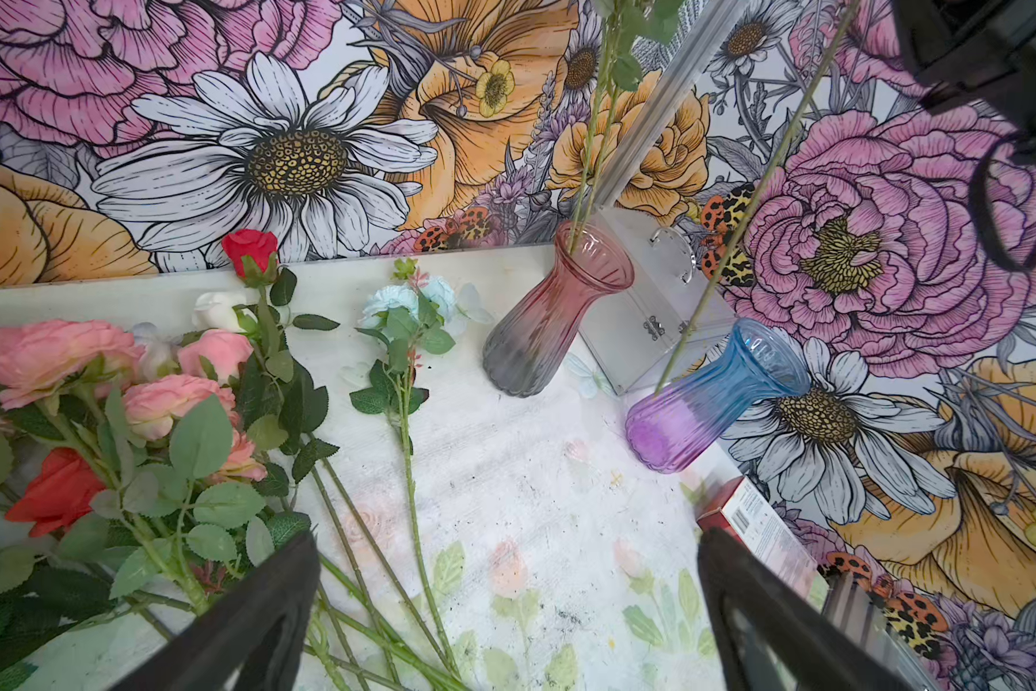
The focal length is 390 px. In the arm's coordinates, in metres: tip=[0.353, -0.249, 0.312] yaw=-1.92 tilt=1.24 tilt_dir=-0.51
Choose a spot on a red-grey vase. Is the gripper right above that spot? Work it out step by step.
Red-grey vase: pixel (547, 323)
Going straight down, the gripper lands at: (347, 658)
Gap right in the image ≈ 0.130 m
Gap up in the image ≈ 0.288 m
Image right, in the arm's axes = (cos(yaw), sin(yaw)) = (cos(-1.92), sin(-1.92)) = (-0.342, -0.940)
Image up, in the arm's axes = (-sin(yaw), cos(yaw)) = (0.940, -0.342)
Move = gap right * image right + gap up * image up = 0.130 * (-0.342, -0.940) + 0.288 * (0.940, -0.342) = (0.226, -0.221) m
Goal = tip + move = (0.353, -0.249) + (0.226, -0.221) = (0.579, -0.470) m
Distance to move = sqrt(0.226^2 + (-0.221)^2) = 0.316 m
Lined up (within 0.02 m)? 0.316 >= 0.02, so no
